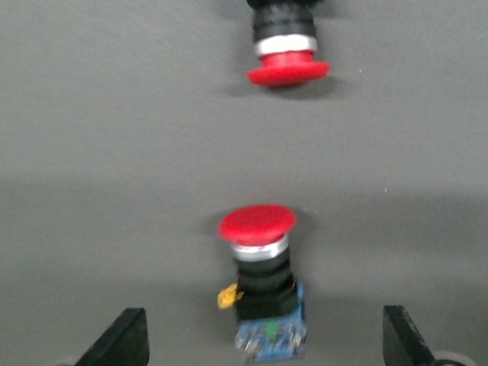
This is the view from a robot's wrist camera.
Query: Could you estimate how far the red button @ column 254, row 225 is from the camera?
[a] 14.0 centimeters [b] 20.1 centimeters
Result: b
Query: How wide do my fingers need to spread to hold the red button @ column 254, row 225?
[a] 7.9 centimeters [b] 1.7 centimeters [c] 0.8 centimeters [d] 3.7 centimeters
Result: d
